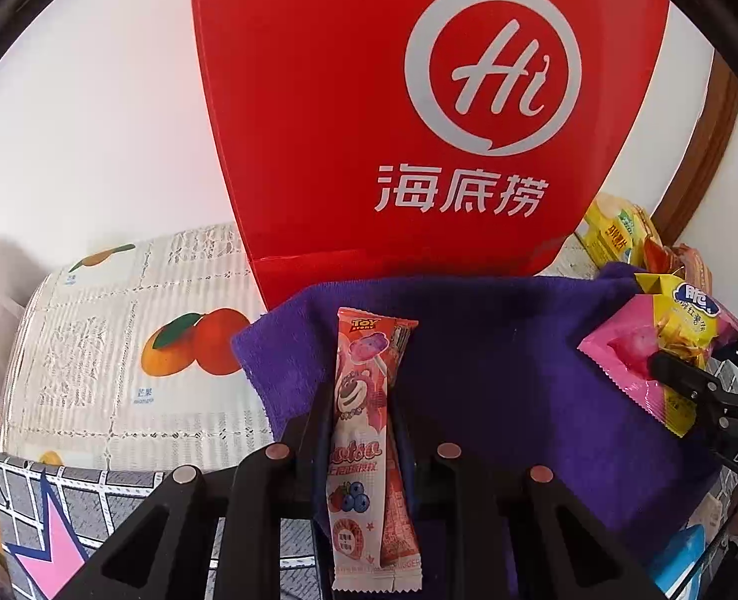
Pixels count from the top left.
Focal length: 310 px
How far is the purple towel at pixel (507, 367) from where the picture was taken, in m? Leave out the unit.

0.18

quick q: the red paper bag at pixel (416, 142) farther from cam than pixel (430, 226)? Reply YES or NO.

NO

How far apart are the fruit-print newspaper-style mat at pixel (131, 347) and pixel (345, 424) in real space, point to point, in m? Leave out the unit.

0.17

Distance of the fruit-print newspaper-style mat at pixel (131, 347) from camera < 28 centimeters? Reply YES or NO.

YES

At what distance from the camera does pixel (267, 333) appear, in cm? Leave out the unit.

14

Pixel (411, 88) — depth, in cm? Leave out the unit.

9

